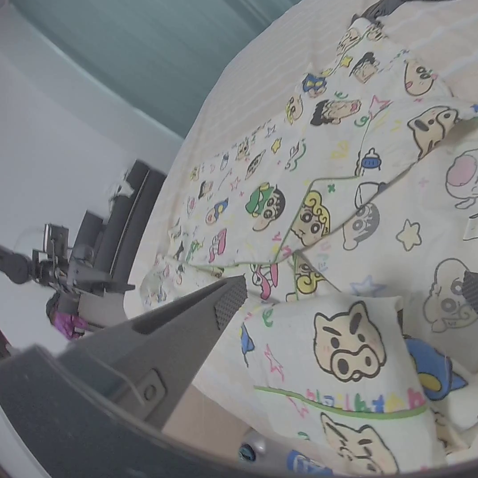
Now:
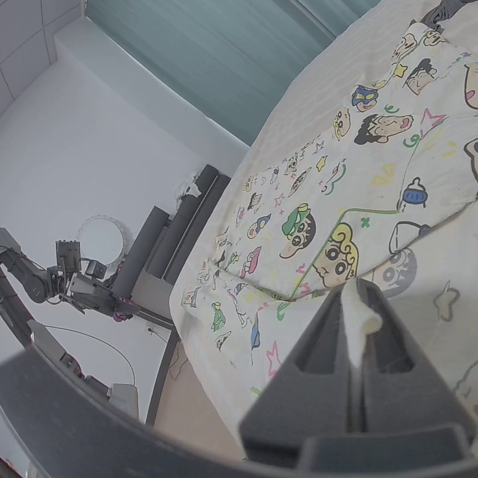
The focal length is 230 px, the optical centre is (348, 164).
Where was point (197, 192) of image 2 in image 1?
[129, 191]
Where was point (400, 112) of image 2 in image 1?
[349, 98]
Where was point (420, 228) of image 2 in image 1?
[378, 186]
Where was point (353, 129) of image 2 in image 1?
[306, 113]
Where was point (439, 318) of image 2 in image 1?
[403, 246]
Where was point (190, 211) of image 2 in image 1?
[125, 212]
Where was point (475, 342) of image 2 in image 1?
[431, 255]
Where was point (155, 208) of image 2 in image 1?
[88, 213]
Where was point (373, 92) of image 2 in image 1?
[321, 80]
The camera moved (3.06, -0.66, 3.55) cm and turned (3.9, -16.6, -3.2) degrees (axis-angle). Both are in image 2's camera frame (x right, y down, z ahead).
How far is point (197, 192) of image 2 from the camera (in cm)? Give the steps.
Same point in image 1: (129, 191)
Lens distortion: too large to triangulate
Depth ≈ 196.0 cm
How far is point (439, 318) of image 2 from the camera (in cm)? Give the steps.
Same point in image 1: (403, 246)
Lens distortion: too large to triangulate
Depth ≈ 9.6 cm
